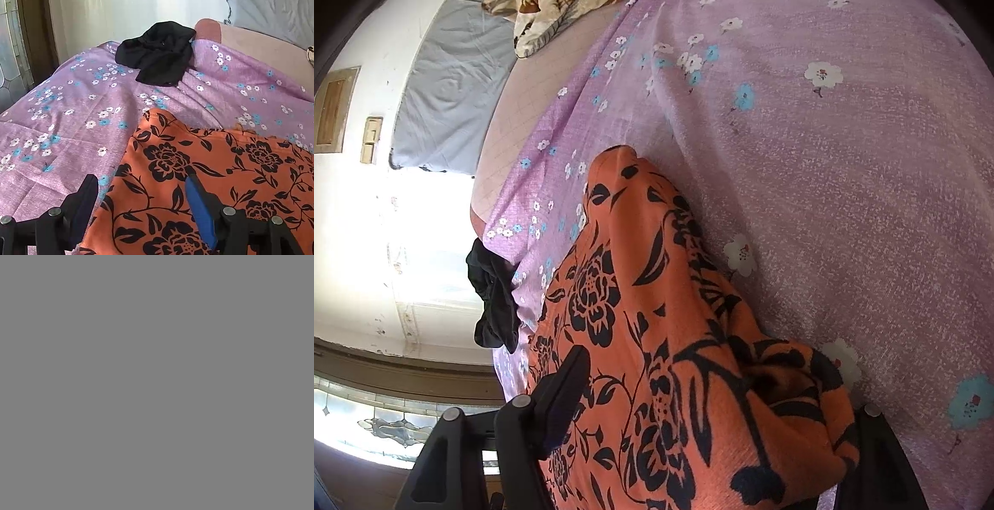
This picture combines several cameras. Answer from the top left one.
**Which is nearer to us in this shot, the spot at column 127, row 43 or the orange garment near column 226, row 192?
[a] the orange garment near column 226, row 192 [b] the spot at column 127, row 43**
[a]

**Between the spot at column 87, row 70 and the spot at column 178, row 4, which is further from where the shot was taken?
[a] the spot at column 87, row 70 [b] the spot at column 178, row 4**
[b]

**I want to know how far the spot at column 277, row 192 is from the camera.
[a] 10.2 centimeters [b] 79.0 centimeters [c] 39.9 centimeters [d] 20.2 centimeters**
[d]

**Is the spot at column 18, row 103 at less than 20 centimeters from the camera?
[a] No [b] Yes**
[a]

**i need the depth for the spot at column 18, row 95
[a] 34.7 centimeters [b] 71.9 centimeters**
[b]

